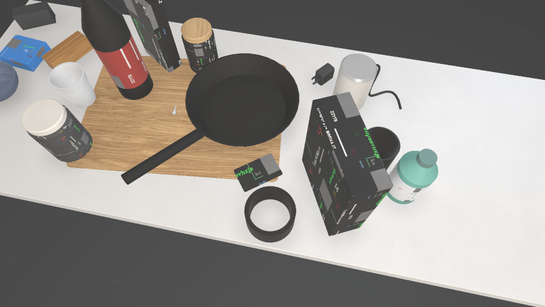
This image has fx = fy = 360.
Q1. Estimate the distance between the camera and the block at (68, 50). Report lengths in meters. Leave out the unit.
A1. 0.823

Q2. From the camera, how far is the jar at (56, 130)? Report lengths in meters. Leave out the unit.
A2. 0.642

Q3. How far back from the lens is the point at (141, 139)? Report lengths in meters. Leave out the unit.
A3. 0.757

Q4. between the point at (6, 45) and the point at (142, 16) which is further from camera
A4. point at (6, 45)

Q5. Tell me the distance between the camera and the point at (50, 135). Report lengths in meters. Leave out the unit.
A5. 0.642

